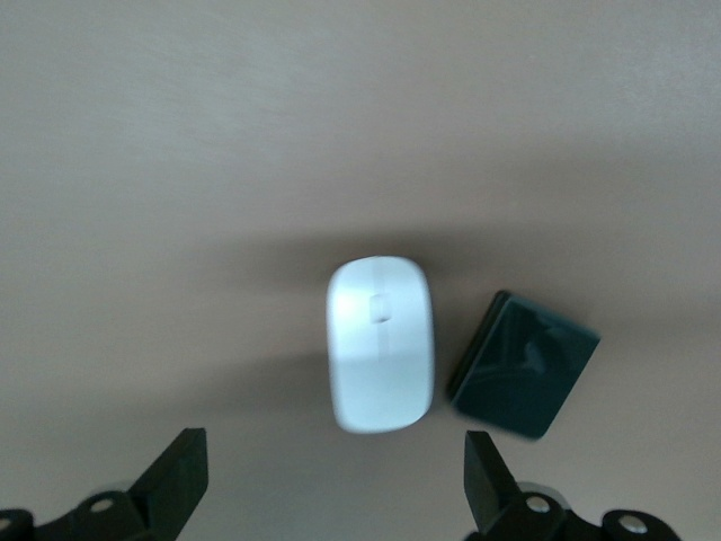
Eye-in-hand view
The z-distance from the camera to pixel (619,151) is 26.9 cm.
Of pixel (642,425) and pixel (384,319), the camera is farther from pixel (642,425).
The scene depth at pixel (446,410) is 30.2 cm.
The distance from the camera to pixel (530,175) is 26.7 cm.
